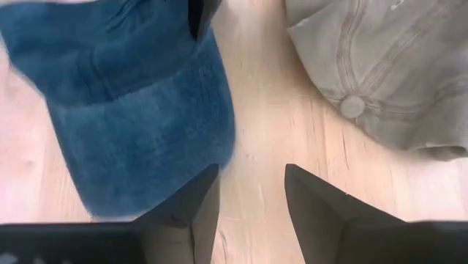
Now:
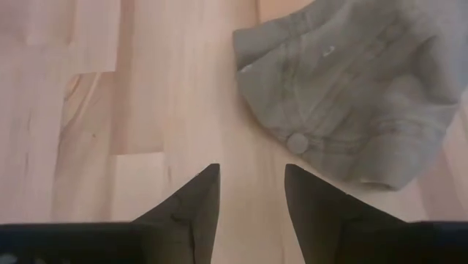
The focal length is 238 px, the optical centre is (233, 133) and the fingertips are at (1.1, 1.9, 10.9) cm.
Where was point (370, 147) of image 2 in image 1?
[437, 111]
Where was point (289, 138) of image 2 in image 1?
[343, 101]
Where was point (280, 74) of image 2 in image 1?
[340, 29]
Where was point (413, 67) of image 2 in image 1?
out of view
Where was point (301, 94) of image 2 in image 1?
[358, 53]
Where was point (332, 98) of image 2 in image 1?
[392, 59]
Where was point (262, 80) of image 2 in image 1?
[318, 35]
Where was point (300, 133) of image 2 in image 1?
[356, 96]
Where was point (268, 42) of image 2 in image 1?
out of view
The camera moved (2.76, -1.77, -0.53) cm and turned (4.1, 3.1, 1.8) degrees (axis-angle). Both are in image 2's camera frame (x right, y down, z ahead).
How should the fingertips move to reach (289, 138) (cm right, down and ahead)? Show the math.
Same point in image 1: (343, 101)
Lens distortion: small
Without the rotation = (343, 101) rotated by (-4.1, -3.1, -1.8) degrees = (326, 116)
Parallax in x = 326 - 289 = 37 px
Pixels from centre = 326 - 233 = 93 px
Depth = (focal length × move right - pixels from centre × move ahead) / parallax = (238 × 2.76 - 93 × (-0.53)) / 37 = (656.88 - (-49.29)) / 37 = 706.17 / 37 = 19.1 cm
Right of the camera = (x - centre x) × depth / focal length = (289 - 233) × 19.1 / 238 = 4.5 cm
Down from the camera = (y - centre y) × depth / focal length = (138 - 133) × 19.1 / 238 = 0.4 cm
Offset = (right, down, depth) - fingertips = (4.5, 0.4, 19.1) - (1.1, 1.9, 10.9) = (3.4, -1.5, 8.2) cm
Between the fingers? no
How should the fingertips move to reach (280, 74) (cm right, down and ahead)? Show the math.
Same point in image 1: (340, 29)
Lens distortion: small
Without the rotation = (340, 29) rotated by (-4.1, -3.1, -1.8) degrees = (319, 48)
Parallax in x = 319 - 280 = 39 px
Pixels from centre = 319 - 233 = 86 px
Depth = (focal length × move right - pixels from centre × move ahead) / parallax = (238 × 2.76 - 86 × (-0.53)) / 39 = (656.88 - (-45.58)) / 39 = 702.46 / 39 = 18.0 cm
Right of the camera = (x - centre x) × depth / focal length = (280 - 233) × 18.0 / 238 = 3.6 cm
Down from the camera = (y - centre y) × depth / focal length = (74 - 133) × 18.0 / 238 = -4.5 cm
Offset = (right, down, depth) - fingertips = (3.6, -4.5, 18.0) - (1.1, 1.9, 10.9) = (2.5, -6.4, 7.1) cm
Between the fingers? no
